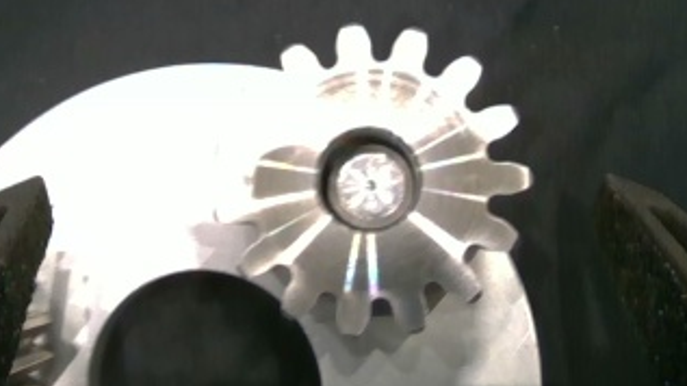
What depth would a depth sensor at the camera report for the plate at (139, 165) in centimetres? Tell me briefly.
14.4cm from the camera.
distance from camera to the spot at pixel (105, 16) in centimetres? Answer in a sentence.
It's about 15.6cm away.
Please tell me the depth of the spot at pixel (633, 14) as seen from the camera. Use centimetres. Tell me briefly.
Maybe 15.4cm.
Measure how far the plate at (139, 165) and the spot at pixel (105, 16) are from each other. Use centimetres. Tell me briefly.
Around 3.8cm, point to point.
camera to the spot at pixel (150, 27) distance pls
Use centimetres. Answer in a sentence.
I'd estimate 15.6cm.
